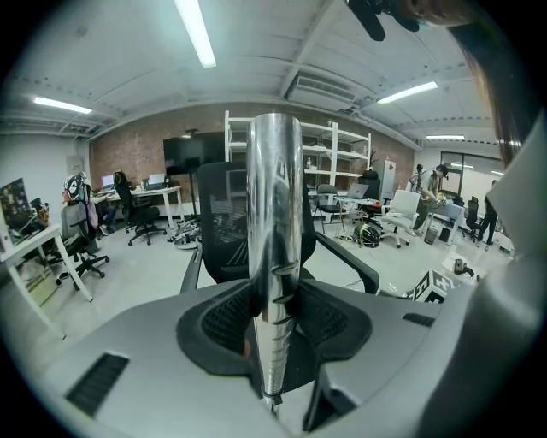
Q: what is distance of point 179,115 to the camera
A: The z-distance from the camera to point 179,115 is 207cm.
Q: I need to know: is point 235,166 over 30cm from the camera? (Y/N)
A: Y
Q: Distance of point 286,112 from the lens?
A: From the lens, point 286,112 is about 250cm away.
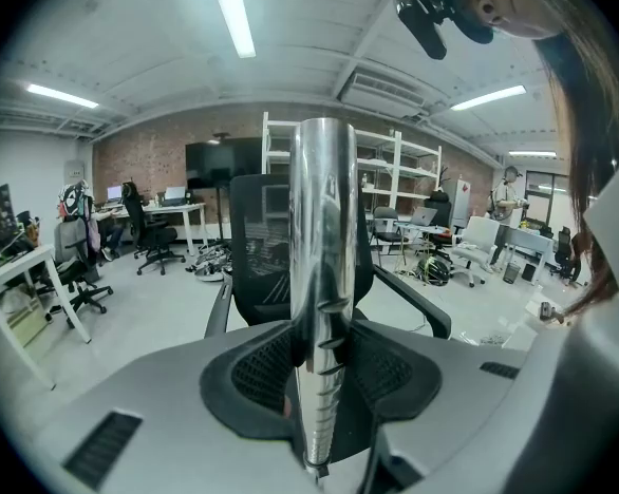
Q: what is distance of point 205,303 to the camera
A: The z-distance from the camera to point 205,303 is 133cm.
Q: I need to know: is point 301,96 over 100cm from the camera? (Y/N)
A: Y
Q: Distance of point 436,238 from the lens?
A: From the lens, point 436,238 is about 215cm away.
